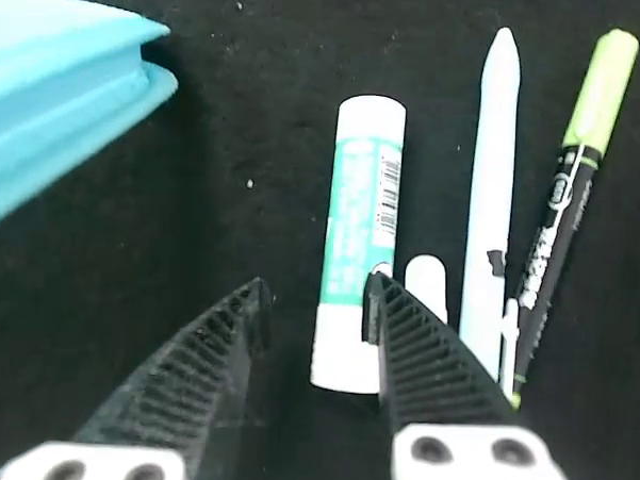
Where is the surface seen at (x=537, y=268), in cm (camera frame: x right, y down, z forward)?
(6.4, 0.8, 14.5)

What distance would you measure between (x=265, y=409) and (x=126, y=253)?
0.217 feet

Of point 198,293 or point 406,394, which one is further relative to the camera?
point 198,293

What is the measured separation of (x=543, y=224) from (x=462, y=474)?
97mm

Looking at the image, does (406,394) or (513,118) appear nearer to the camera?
(406,394)

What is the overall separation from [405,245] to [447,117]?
45 mm

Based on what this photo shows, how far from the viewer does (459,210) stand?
15.6 centimetres

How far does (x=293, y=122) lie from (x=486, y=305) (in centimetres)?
8.4

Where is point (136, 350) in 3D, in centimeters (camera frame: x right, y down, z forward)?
(-5.7, 3.4, 15.0)

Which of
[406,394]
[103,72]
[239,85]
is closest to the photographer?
[406,394]

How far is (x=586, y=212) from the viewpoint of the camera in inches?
6.09

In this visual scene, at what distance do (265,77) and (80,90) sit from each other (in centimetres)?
6.4

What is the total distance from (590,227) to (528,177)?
0.024 meters

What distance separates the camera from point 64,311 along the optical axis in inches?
5.99

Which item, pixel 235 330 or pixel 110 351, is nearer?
pixel 235 330

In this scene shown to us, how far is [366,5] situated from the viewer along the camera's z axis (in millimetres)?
165

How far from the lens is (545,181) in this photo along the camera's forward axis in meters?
0.156

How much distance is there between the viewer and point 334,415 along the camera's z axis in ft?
0.478

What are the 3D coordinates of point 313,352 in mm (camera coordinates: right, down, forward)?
(-2, 33, 142)

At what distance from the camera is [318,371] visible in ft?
0.446

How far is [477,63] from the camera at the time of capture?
16.2cm

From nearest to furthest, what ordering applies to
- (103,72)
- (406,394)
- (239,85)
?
(406,394) < (103,72) < (239,85)

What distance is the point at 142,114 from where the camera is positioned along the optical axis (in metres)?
0.137
